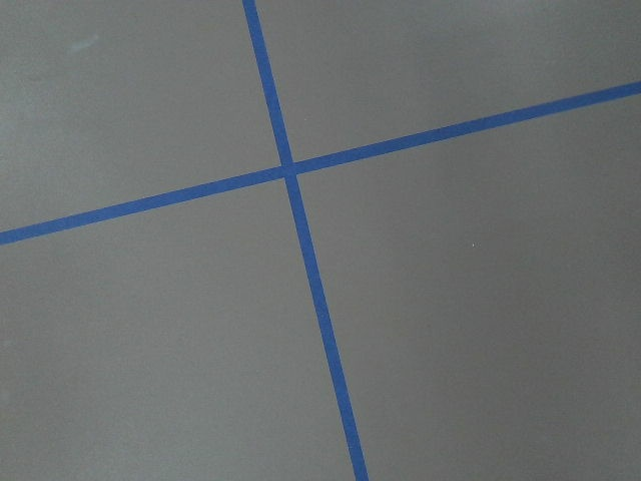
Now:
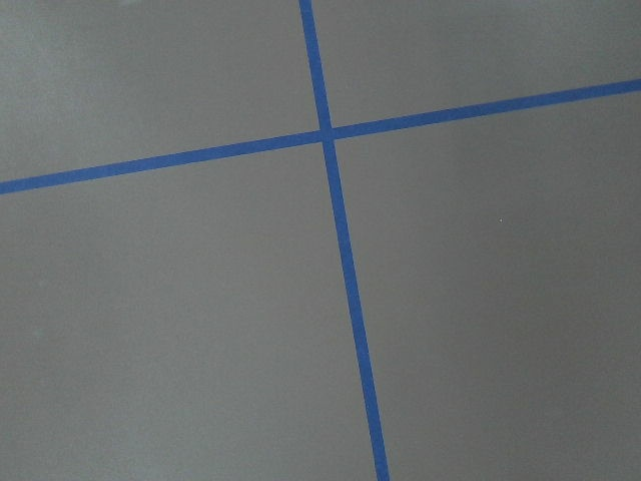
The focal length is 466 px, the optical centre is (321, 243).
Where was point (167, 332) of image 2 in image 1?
[140, 384]
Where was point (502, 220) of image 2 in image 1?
[473, 244]
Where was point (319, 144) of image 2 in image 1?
[282, 180]
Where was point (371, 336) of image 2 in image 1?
[349, 372]
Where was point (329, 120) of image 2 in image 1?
[289, 156]
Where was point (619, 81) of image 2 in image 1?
[580, 94]
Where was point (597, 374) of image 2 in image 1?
[581, 392]
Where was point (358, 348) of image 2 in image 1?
[337, 385]
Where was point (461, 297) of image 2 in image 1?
[437, 324]
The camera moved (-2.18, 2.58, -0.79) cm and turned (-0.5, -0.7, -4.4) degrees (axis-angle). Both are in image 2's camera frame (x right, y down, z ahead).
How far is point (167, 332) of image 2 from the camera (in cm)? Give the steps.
In image 1: (140, 384)
Lens distortion: small
With the camera's turn undone = (140, 384) rotated by (0.5, 0.7, 4.4) degrees = (137, 365)
Parallax in y = 365 - 332 = 33 px
Pixels from centre = 365 - 243 = 122 px
Depth = (focal length · move down - pixels from centre · move ahead) / parallax = (466 · 2.58 - 122 · (-0.79)) / 33 = (1202.28 - (-96.38)) / 33 = 1298.66 / 33 = 39.4 cm
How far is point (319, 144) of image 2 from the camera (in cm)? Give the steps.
In image 1: (282, 180)
Lens distortion: small
With the camera's turn undone = (282, 180) rotated by (0.5, 0.7, 4.4) degrees = (293, 173)
Parallax in y = 173 - 144 = 29 px
Pixels from centre = 173 - 243 = -70 px
Depth = (focal length · move down - pixels from centre · move ahead) / parallax = (466 · 2.58 - (-70) · (-0.79)) / 29 = (1202.28 - 55.3) / 29 = 1146.98 / 29 = 39.6 cm
